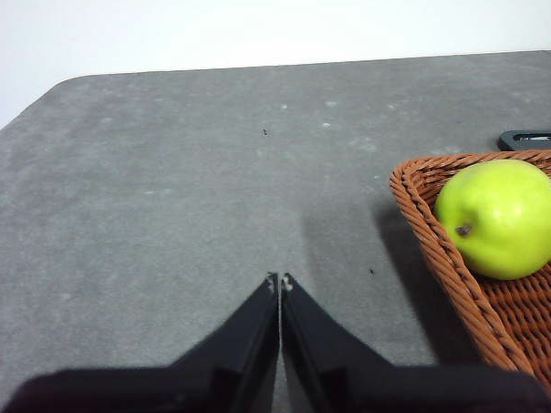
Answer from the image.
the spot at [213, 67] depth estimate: 28.5 inches
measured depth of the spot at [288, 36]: 27.8 inches
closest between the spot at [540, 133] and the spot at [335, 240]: the spot at [335, 240]
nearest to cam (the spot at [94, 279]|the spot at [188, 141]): the spot at [94, 279]
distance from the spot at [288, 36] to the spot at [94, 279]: 21.7 inches
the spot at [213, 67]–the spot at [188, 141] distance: 11.5 inches
